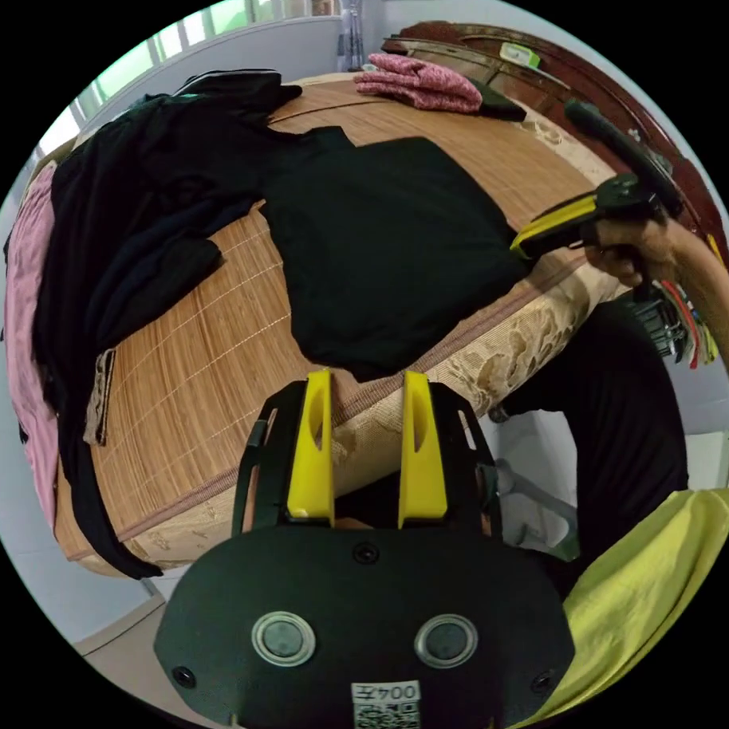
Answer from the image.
From the lens, the spot at (289,317) is about 236 millimeters away.
Seen from the camera, the spot at (222,485) lies at a depth of 186 millimeters.
The camera is separated from the spot at (207,265) by 242 millimeters.
From the spot at (289,317) to the spot at (352,227) it is 121 millimeters.
Checking the spot at (249,363) against the spot at (496,411), the farther from the camera turns out to be the spot at (496,411).
